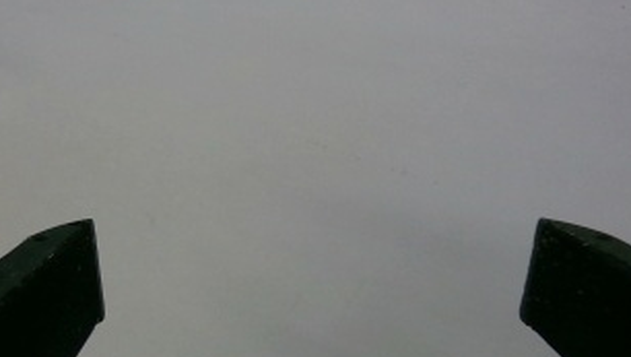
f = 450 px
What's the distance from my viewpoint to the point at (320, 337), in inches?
Roughly 6.0 inches.
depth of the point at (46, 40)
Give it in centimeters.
Close to 33.1 centimeters.
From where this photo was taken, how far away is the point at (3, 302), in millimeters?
It's roughly 59 millimeters from the lens.
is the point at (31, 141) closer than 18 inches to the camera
Yep.
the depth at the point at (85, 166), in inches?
Estimated at 8.8 inches.
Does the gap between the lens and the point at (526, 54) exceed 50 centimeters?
Nope.
